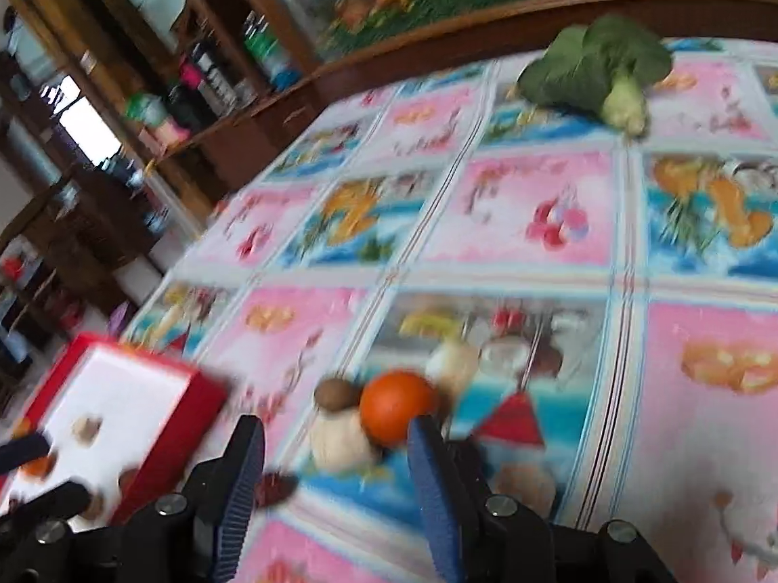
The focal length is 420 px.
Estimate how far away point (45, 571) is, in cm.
5.1
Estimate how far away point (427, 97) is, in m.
0.436
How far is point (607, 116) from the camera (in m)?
0.238
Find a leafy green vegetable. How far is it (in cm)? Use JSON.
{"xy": [599, 67], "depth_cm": 21.9}
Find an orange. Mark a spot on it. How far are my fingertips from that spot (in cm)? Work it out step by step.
Where the fingertips would meet: pixel (336, 437), depth ≈ 12.9 cm
Orange: pixel (392, 397), depth ≈ 16.5 cm
Ahead = object depth - fingertip depth = 16.5 - 12.9 = 3.6 cm
Right of the fingertips ≈ 2.3 cm
Down from the fingertips ≈ -0.7 cm
Straight-line distance = √(ahead² + right² + down²) = √(3.6² + 2.3² + (-0.7)²) = 4.3 cm
